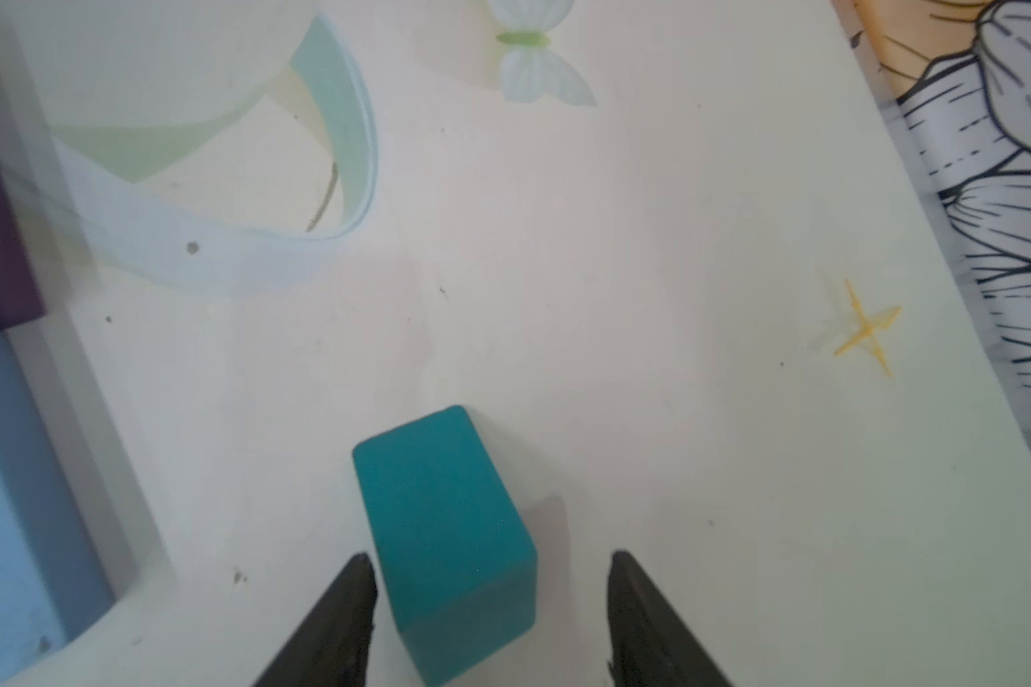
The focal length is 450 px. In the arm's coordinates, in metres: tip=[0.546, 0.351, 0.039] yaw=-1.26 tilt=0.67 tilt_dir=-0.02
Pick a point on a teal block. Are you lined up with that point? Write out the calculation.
Teal block: pixel (450, 535)
Spot straight below the gripper: (493, 572)
Gap right in the image ≈ -0.010 m
Gap up in the image ≈ 0.008 m
Image right, in the arm's axes = (cos(yaw), sin(yaw)) = (cos(-1.26), sin(-1.26)) = (0.306, -0.952)
Image up, in the arm's axes = (-sin(yaw), cos(yaw)) = (0.952, 0.306)
Move = gap right × image right + gap up × image up = -0.010 × (0.306, -0.952) + 0.008 × (0.952, 0.306) = (0.005, 0.012) m
New position = tip + move = (0.546, 0.351) + (0.005, 0.012) = (0.551, 0.363) m
Distance to move = √(0.005² + 0.012²) = 0.013 m
Lined up (within 0.02 m)? 0.013 < 0.02, so yes
